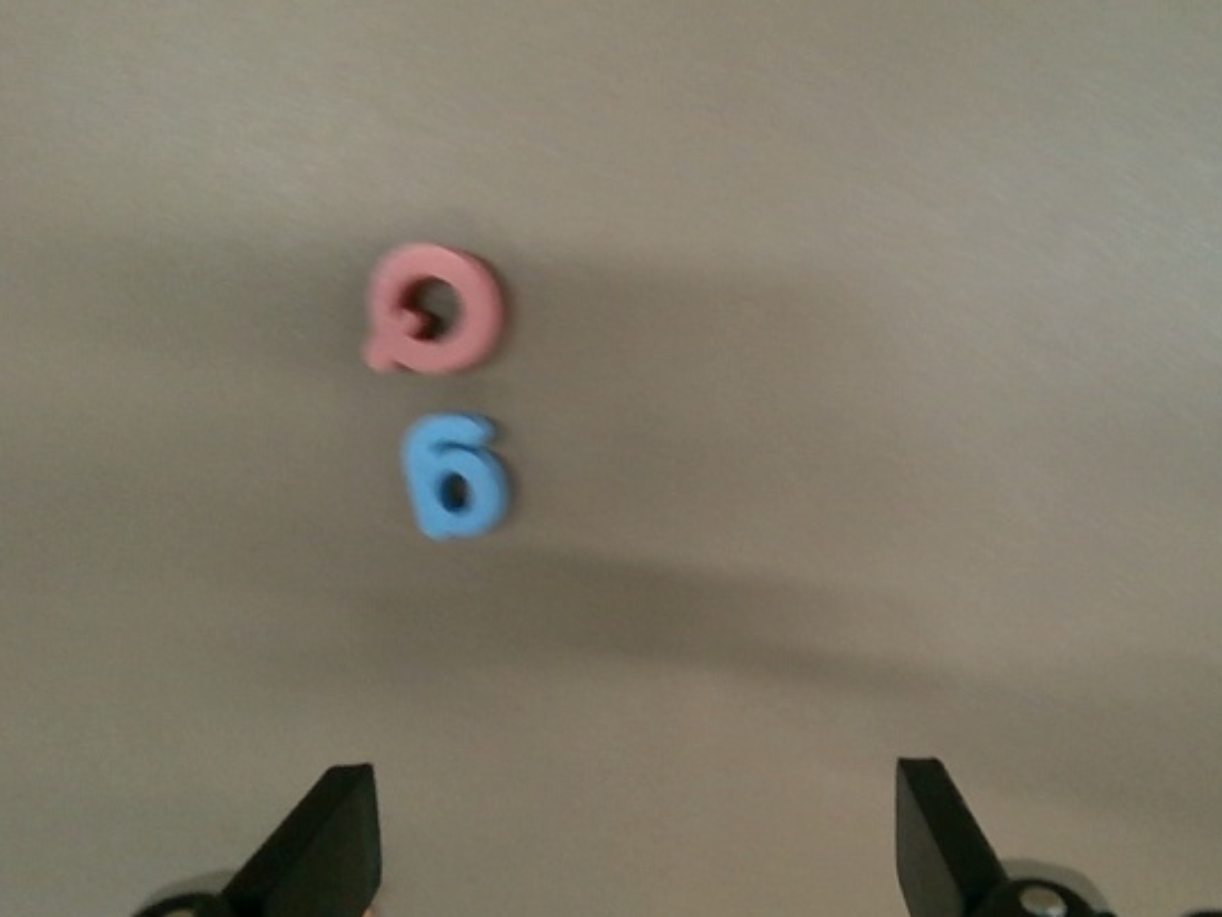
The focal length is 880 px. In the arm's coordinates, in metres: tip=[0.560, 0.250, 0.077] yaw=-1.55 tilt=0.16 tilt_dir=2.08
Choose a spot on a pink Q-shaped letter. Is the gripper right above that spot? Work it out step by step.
Pink Q-shaped letter: pixel (403, 344)
Spot straight below the gripper: (694, 619)
Offset right in the image ~ -0.073 m
Offset up in the image ~ 0.076 m
Image right, in the arm's axes = (cos(yaw), sin(yaw)) = (cos(-1.55), sin(-1.55)) = (0.021, -1.000)
Image up, in the arm's axes = (-sin(yaw), cos(yaw)) = (1.000, 0.021)
Move = offset right * image right + offset up * image up = -0.073 * (0.021, -1.000) + 0.076 * (1.000, 0.021) = (0.074, 0.075) m
New position = tip + move = (0.560, 0.250) + (0.074, 0.075) = (0.634, 0.325) m
Distance to move = sqrt(0.074**2 + 0.075**2) = 0.105 m
Lined up (within 0.02 m)? 0.105 >= 0.02, so no
